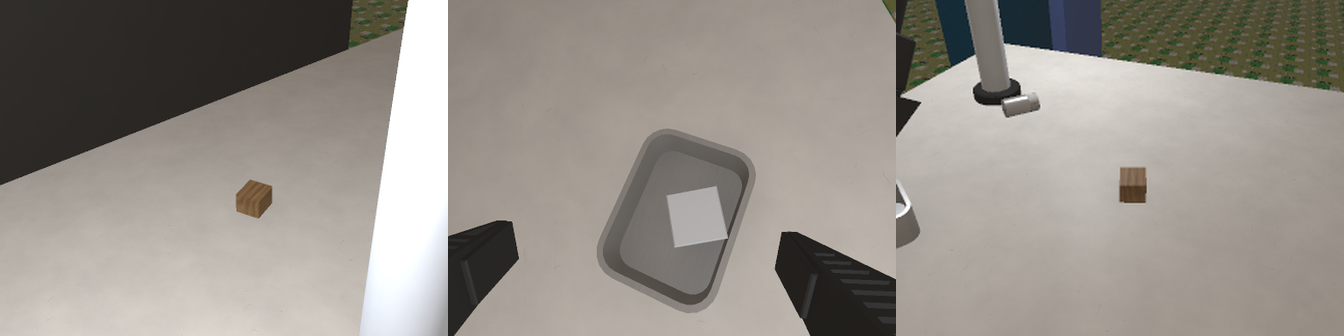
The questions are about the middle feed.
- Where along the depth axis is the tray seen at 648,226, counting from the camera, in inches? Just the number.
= 8.9
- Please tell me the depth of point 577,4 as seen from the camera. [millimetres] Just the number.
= 317
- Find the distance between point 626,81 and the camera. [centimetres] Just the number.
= 27.6
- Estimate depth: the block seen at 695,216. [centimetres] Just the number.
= 18.5
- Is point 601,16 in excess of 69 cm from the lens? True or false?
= False
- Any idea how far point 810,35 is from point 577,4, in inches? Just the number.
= 10.6
